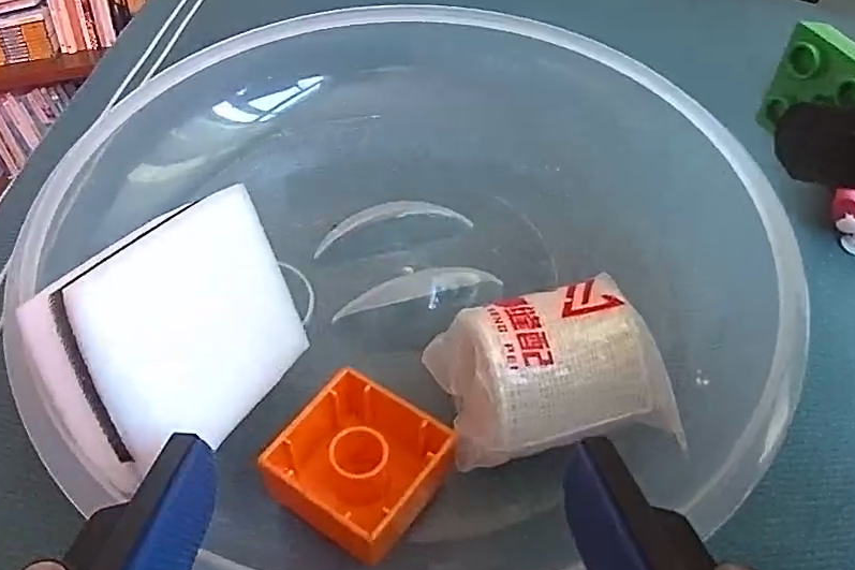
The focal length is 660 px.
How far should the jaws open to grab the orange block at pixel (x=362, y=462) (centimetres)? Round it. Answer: Around 3 cm, I'd say.
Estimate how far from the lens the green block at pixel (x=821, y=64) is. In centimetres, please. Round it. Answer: Looks like 13 cm.
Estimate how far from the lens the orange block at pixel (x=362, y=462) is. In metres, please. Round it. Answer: 0.14 m, roughly.
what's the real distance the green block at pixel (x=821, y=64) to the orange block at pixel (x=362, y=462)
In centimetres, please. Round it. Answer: Roughly 14 cm in a straight line.
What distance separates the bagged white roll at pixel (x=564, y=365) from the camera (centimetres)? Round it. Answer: The bagged white roll at pixel (x=564, y=365) sits about 13 cm away.
